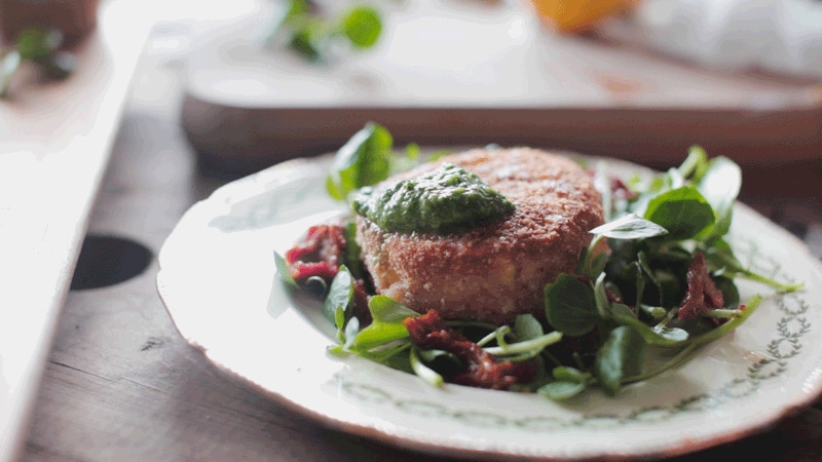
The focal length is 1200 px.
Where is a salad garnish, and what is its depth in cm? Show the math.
Location: (584, 308)
Edges: (284, 279), (797, 283)
Span in pixels = √((797 − 284)² + (283 − 279)²) = 513 px
True span ≈ 16.6 cm
Depth = focal length × true span / span in pixels = 1200 × 16.6 / 513 = 38.8 cm
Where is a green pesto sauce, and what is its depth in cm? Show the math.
Location: (434, 202)
Edges: (353, 206), (508, 200)
Span in pixels = √((508 − 353)² + (206 − 200)²) = 155 px
True span ≈ 5.0 cm
Depth = focal length × true span / span in pixels = 1200 × 5.0 / 155 = 38.7 cm
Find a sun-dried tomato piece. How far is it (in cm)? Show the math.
Location: (466, 354)
Edges: (405, 319), (528, 381)
Span in pixels = √((528 − 405)² + (381 − 319)²) = 138 px
True span ≈ 4.1 cm
Depth = focal length × true span / span in pixels = 1200 × 4.1 / 138 = 35.7 cm
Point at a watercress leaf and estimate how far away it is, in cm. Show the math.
Location: (630, 228)
Edges: (589, 231), (667, 230)
Span in pixels = √((667 − 589)² + (231 − 230)²) = 78 px
True span ≈ 2.4 cm
Depth = focal length × true span / span in pixels = 1200 × 2.4 / 78 = 36.9 cm
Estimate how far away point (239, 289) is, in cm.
38.6
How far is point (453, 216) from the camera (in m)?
0.381
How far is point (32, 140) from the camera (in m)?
0.461
